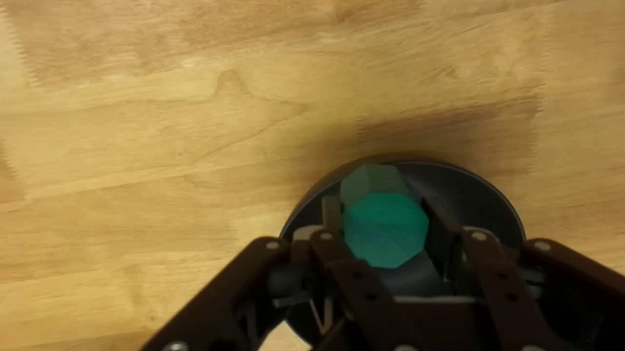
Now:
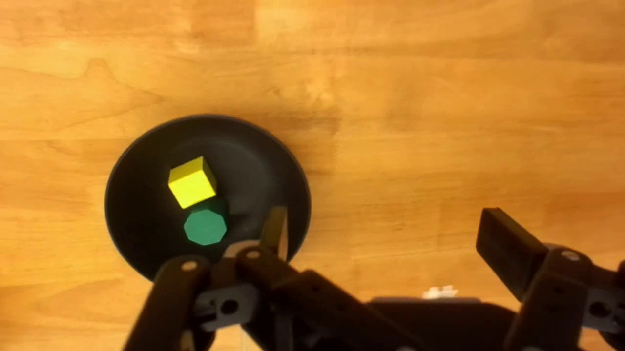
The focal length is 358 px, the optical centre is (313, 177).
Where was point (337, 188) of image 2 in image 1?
[534, 189]
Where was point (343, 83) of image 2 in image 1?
[548, 43]
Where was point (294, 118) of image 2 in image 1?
[474, 104]
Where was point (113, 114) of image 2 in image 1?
[250, 136]
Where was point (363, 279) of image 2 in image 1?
hidden
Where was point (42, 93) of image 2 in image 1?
[173, 123]
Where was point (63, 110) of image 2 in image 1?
[197, 140]
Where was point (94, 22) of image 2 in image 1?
[220, 26]
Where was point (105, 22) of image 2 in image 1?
[232, 23]
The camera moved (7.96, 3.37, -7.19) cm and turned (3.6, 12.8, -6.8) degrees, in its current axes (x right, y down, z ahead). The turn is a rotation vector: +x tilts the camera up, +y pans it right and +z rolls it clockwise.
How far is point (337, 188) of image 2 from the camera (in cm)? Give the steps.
In image 1: (534, 189)
Lens distortion: small
Without the rotation = (534, 189) rotated by (-3.6, -12.8, 6.8) degrees = (433, 228)
Disparity in x = 433 - 337 = 96 px
Pixels from centre = 433 - 313 = 120 px
Depth = (focal length * move right - pixels from centre * move ahead) / disparity = (358 * 7.96 - 120 * (-7.19)) / 96 = (2849.68 - (-862.8)) / 96 = 3712.48 / 96 = 38.7 cm
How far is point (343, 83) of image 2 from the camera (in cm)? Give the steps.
In image 1: (548, 43)
Lens distortion: small
Without the rotation = (548, 43) rotated by (-3.6, -12.8, 6.8) degrees = (455, 102)
Disparity in x = 455 - 343 = 112 px
Pixels from centre = 455 - 313 = 142 px
Depth = (focal length * move right - pixels from centre * move ahead) / disparity = (358 * 7.96 - 142 * (-7.19)) / 112 = (2849.68 - (-1020.98)) / 112 = 3870.66 / 112 = 34.6 cm
